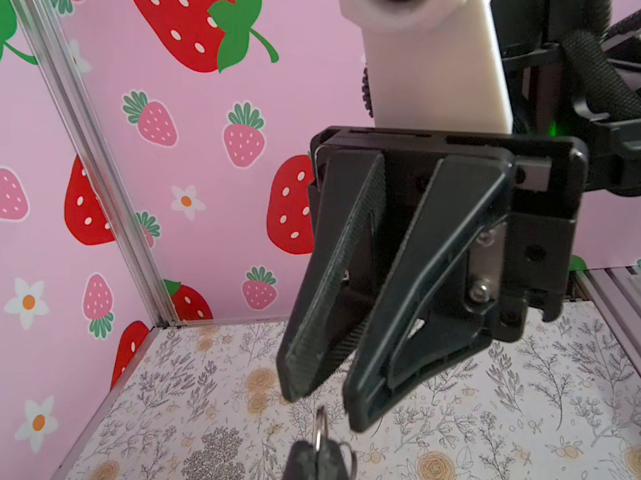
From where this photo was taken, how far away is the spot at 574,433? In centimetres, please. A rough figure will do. 47 cm
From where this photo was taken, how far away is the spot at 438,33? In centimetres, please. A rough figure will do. 13 cm
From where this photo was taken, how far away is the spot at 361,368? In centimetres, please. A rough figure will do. 11 cm
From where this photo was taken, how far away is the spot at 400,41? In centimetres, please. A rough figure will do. 14 cm
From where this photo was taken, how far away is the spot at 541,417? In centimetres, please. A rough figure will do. 49 cm
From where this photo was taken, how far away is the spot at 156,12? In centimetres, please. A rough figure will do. 57 cm
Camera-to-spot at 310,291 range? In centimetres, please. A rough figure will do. 12 cm
